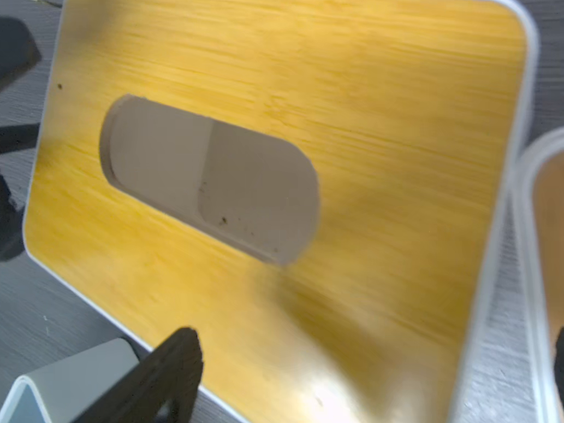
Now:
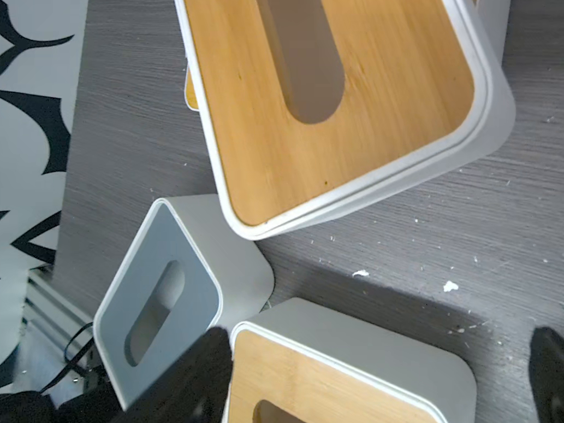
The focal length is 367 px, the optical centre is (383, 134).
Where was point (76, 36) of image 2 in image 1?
out of view
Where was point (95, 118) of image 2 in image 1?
out of view
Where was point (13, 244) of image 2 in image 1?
out of view
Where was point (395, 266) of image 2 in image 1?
out of view
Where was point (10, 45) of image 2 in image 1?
out of view
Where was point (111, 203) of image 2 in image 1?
out of view
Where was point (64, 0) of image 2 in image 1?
out of view
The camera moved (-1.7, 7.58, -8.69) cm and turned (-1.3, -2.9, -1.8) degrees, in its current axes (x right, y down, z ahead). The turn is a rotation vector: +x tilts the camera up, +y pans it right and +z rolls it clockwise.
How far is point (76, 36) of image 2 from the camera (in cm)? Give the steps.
Same point in image 1: out of view, so can't triangulate
Estimated depth ≈ 57.0 cm
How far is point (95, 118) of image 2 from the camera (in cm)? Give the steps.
Same point in image 1: out of view, so can't triangulate
Estimated depth ≈ 51.1 cm
